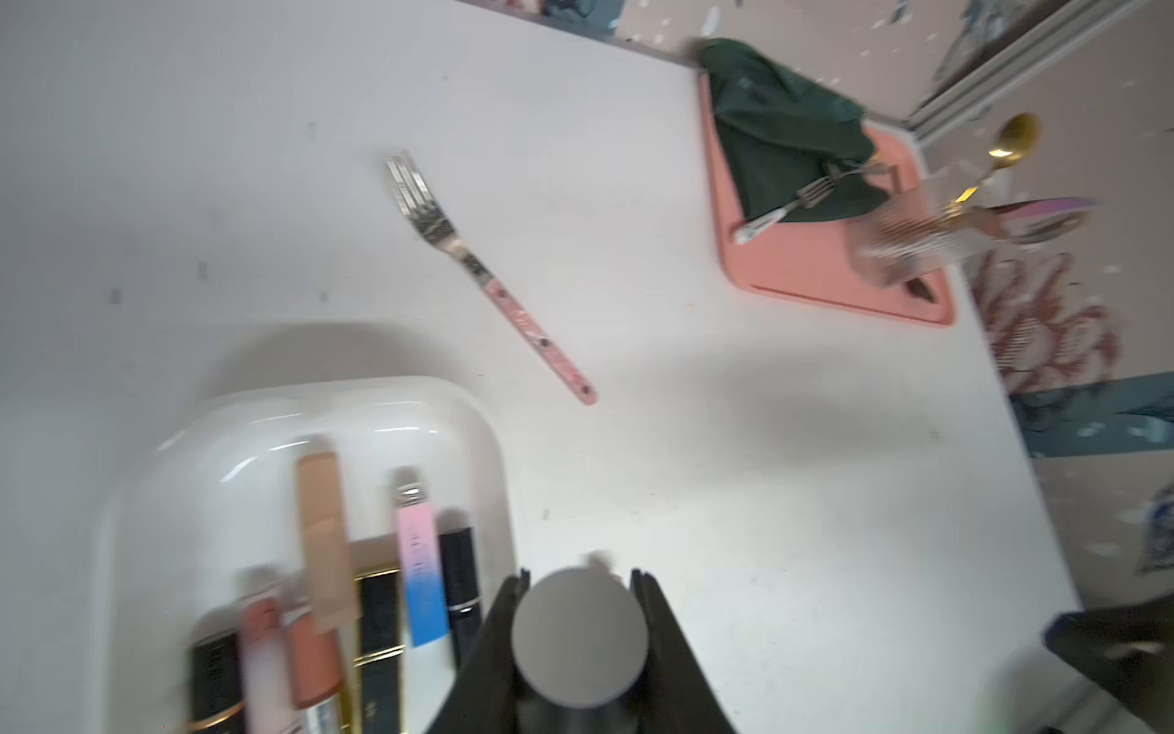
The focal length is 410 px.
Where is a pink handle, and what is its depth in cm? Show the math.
Location: (523, 322)
Opposite edges: (487, 281), (595, 402)
Size in pixels = √((595 - 487)² + (402 - 281)²) = 162 px
Actual size ≈ 11.6 cm
Depth = focal length · actual size / size in pixels = 410 · 11.6 / 162 = 29.4 cm
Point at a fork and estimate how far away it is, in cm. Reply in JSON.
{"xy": [422, 210], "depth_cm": 30.0}
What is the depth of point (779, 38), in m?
0.526
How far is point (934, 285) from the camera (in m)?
0.550
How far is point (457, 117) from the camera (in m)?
0.339
